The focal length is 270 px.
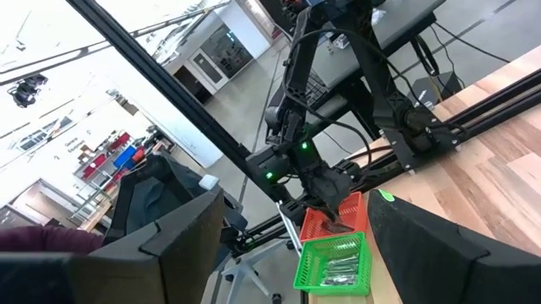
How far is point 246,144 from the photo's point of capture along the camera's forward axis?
14.235ft

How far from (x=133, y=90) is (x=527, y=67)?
14.916 ft

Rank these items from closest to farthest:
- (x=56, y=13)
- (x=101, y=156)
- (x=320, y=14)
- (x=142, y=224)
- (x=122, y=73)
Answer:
(x=320, y=14)
(x=142, y=224)
(x=56, y=13)
(x=122, y=73)
(x=101, y=156)

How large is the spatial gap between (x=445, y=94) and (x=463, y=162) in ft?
4.544

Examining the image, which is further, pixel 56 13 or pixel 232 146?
pixel 56 13

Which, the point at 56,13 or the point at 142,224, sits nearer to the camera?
the point at 142,224

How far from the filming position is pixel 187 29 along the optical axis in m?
5.022

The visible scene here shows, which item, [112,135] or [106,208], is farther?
[112,135]

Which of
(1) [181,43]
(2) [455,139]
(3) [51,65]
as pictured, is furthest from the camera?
(1) [181,43]

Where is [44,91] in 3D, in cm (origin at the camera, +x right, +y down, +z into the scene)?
(-355.9, -98.0, 425.8)

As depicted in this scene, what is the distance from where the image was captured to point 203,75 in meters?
5.338

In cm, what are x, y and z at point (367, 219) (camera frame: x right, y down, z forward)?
(22.0, 15.1, 62.6)

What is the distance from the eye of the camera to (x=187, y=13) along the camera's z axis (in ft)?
15.914

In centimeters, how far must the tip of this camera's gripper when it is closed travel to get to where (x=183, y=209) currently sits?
4.5

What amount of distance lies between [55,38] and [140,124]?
71.83 inches

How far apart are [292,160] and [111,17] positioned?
0.458 meters

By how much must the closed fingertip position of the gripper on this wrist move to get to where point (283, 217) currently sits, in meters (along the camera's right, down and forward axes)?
(0.022, 0.151, 0.625)

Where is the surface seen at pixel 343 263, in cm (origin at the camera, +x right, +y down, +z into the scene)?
(15.4, 23.2, 58.2)

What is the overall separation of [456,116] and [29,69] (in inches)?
133.80

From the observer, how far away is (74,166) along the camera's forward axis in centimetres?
450.0

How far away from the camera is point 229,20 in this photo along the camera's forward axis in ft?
16.851

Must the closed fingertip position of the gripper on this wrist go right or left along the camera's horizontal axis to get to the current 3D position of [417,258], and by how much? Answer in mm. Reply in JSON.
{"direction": "right", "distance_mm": 30}

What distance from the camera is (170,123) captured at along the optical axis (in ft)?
14.644

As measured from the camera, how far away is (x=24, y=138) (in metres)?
4.208

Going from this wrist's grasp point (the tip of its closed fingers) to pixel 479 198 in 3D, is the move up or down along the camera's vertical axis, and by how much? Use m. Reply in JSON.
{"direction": "down", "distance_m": 0.062}

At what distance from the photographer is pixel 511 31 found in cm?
213.3

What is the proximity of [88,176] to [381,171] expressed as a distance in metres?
5.062
